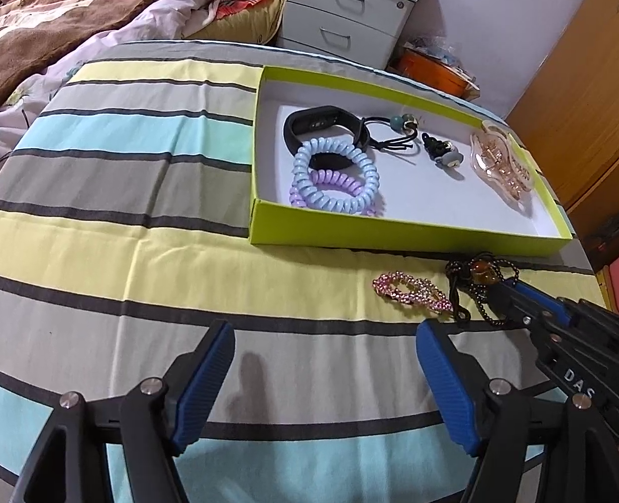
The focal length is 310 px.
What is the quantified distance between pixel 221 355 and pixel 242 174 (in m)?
0.12

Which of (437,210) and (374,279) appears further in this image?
(437,210)

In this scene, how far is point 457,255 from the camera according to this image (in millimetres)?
198

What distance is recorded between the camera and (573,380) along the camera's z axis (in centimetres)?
9.2

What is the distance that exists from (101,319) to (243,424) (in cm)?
8.3

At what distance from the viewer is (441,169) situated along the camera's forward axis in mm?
247

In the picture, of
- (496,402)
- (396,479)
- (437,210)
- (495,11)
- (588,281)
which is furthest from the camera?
(495,11)

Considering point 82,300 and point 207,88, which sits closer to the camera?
point 82,300

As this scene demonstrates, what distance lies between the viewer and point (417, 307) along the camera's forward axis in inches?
6.75

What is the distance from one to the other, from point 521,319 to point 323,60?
1.087ft

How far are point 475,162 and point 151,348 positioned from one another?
0.30 m

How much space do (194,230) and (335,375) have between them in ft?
0.34

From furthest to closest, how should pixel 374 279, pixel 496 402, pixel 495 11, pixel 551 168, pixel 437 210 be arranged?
pixel 495 11 > pixel 551 168 > pixel 437 210 > pixel 374 279 > pixel 496 402

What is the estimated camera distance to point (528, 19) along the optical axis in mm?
777

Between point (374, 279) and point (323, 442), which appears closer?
point (323, 442)

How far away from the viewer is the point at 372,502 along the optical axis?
0.11 meters

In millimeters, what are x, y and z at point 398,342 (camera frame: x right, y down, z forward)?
(47, 49, 156)

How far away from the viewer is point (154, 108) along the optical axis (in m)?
0.21

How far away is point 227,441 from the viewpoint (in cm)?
11.2

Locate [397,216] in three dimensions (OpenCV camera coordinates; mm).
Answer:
(59, -23, 201)

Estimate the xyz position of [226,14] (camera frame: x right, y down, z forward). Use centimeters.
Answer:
(-24.0, -64.9, 64.5)

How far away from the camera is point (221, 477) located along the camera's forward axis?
0.10m

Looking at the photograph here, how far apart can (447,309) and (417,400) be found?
6.0cm
